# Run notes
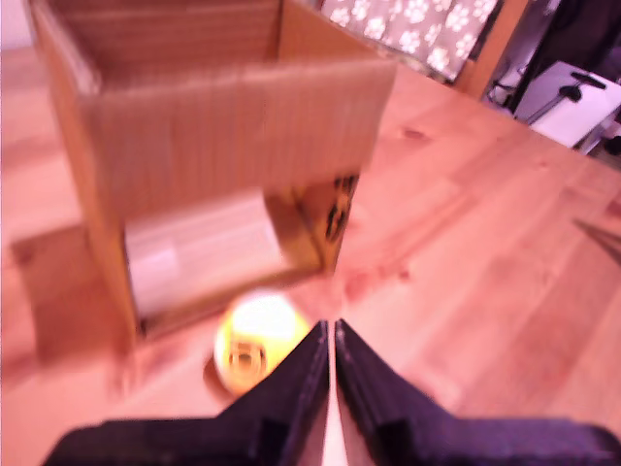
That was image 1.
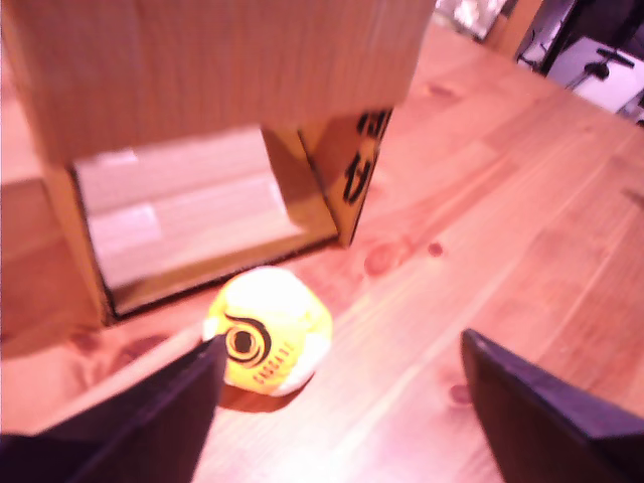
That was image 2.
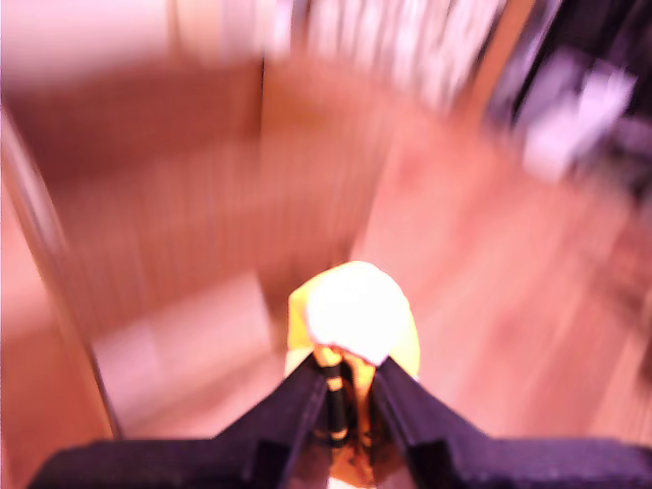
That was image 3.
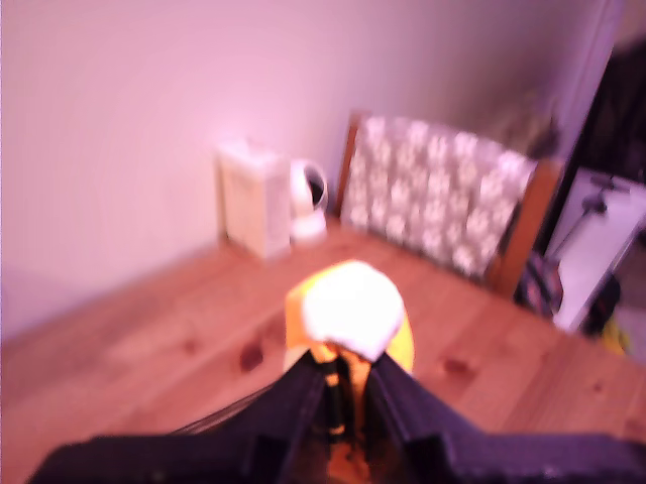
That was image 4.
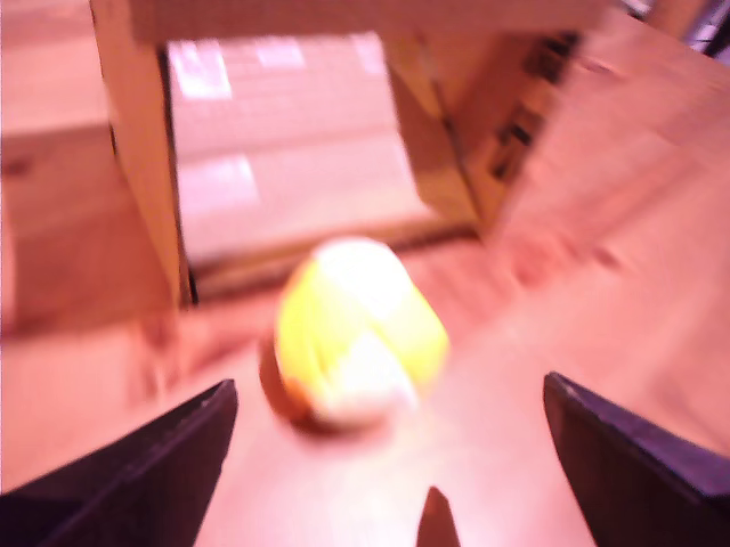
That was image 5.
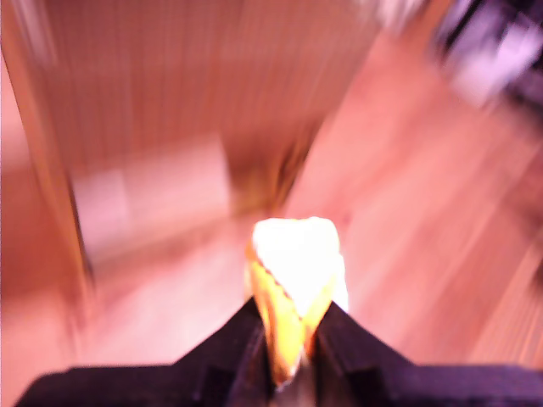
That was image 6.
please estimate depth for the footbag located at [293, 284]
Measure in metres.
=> About 0.096 m.
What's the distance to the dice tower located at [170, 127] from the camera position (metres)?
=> About 0.169 m.
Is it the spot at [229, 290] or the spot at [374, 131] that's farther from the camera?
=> The spot at [374, 131].
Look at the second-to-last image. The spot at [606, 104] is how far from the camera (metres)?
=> About 0.381 m.
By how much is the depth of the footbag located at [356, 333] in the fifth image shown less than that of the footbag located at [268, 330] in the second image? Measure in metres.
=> 0.033 m.
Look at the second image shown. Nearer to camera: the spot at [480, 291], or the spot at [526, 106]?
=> The spot at [480, 291].
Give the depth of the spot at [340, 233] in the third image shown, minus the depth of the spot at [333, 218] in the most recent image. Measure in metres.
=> -0.087 m.
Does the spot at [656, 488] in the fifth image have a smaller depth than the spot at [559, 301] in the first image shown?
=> Yes.
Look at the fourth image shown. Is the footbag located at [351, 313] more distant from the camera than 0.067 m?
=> Yes.
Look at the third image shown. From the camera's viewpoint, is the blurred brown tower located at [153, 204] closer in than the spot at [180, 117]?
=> Yes.
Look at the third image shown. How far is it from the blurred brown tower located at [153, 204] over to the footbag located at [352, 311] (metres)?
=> About 0.096 m.
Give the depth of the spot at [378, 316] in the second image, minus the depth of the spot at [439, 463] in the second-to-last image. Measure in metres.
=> 0.085 m.
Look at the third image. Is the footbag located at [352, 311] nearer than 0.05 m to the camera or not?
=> No.
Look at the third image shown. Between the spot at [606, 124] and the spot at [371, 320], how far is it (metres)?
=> About 1.675 m.
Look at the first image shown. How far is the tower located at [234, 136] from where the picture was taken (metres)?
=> About 0.205 m.
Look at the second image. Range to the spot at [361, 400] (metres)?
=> About 0.225 m.
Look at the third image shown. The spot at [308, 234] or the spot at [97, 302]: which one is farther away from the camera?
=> The spot at [308, 234].
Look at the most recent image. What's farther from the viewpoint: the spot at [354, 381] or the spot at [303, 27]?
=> The spot at [303, 27].
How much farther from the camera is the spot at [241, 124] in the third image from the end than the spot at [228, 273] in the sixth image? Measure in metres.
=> 0.336 m.
